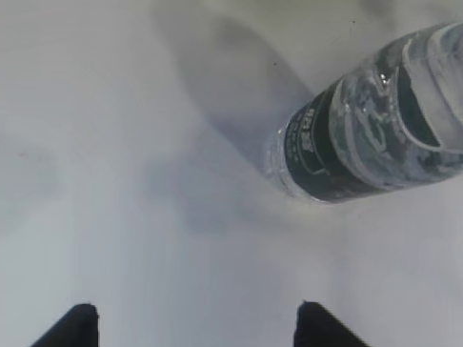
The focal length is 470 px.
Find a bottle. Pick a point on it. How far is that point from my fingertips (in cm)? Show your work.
Where the fingertips would meet: pixel (198, 337), depth ≈ 12.0 cm
Bottle: pixel (405, 121), depth ≈ 16.9 cm
Ahead = object depth - fingertip depth = 16.9 - 12.0 = 4.9 cm
Right of the fingertips ≈ 7.5 cm
Down from the fingertips ≈ -6.5 cm
Total distance = √(ahead² + right² + down²) = √(4.9² + 7.5² + (-6.5)²) = 11.1 cm
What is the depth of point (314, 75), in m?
0.299
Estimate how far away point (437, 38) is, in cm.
15.9
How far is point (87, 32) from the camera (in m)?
0.275
